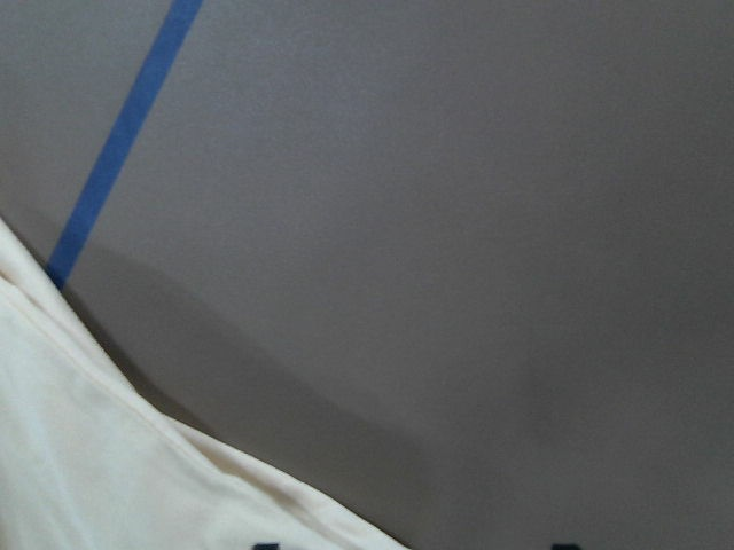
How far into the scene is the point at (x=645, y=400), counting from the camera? 16.3 centimeters
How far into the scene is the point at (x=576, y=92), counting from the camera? 16.6 centimeters
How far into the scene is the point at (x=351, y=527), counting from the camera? 17.3 centimeters
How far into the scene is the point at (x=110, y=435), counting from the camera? 18.1 centimeters
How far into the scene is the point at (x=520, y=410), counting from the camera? 16.9 centimeters
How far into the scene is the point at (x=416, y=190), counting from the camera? 17.4 centimeters
